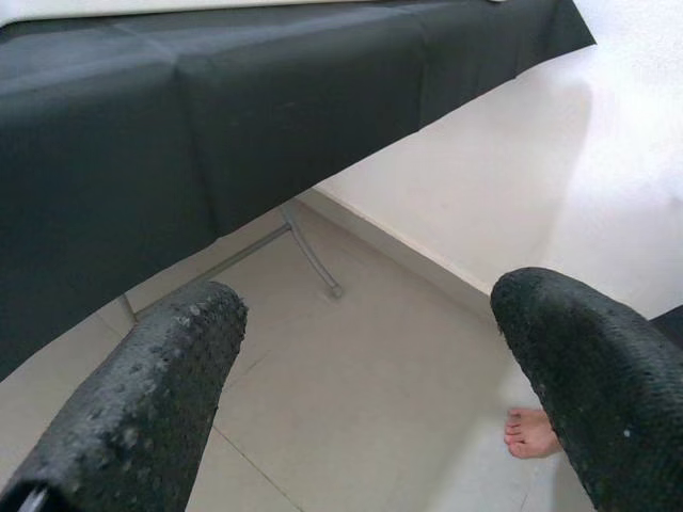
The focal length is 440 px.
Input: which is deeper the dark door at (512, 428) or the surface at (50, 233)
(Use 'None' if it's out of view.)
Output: None
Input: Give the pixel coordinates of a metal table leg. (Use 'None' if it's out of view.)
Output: (311, 251)
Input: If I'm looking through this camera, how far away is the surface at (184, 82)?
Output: ~20.1 centimetres
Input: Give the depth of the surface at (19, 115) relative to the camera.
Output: ~15.5 centimetres
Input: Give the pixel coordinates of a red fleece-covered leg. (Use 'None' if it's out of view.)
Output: None
